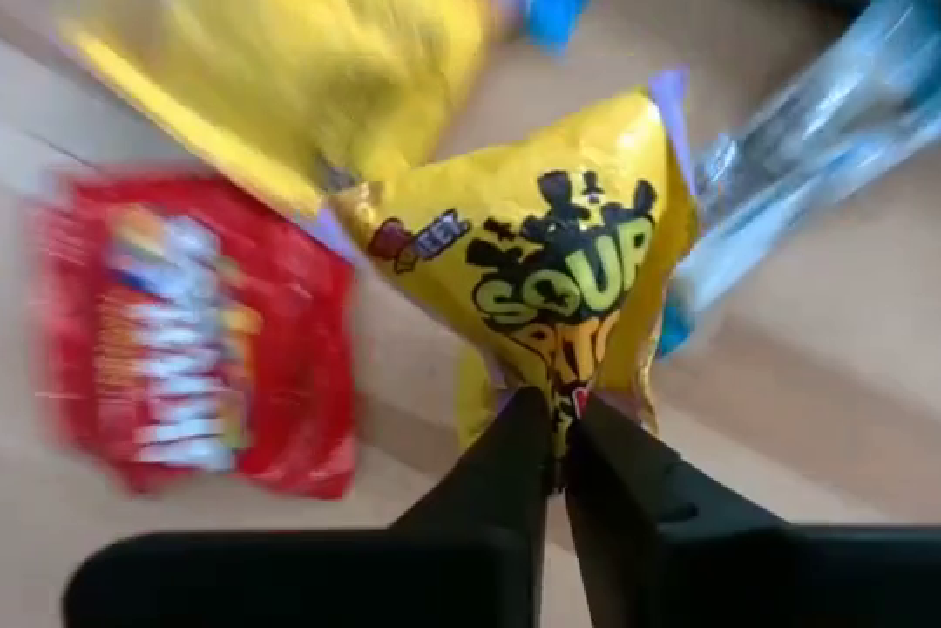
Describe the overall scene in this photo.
A pair of black gripper fingers is in the foreground, with a bright snack packet at their tips. Other colourful wrappers lie around it, some of them blurred.
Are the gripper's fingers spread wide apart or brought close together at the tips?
They are brought close together at the tips.
Depth to the red packet at pixel [199, 358], please. Measure in centimeters.
12.9
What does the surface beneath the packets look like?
It is a light tan, wood-like surface.
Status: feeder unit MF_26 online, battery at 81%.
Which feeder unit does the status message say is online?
The feeder unit that is online is MF_26.
Let me know the depth of the yellow Sour Patch packet at pixel [548, 288]. Measure in centimeters.
8.8
How far off is the red packet at pixel [199, 358] from the object at pixel [835, 149], in centimeters?
15.3
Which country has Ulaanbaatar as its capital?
Mongolia
In the real world, how wide is the red packet at pixel [199, 358], in centimeters?
7.1
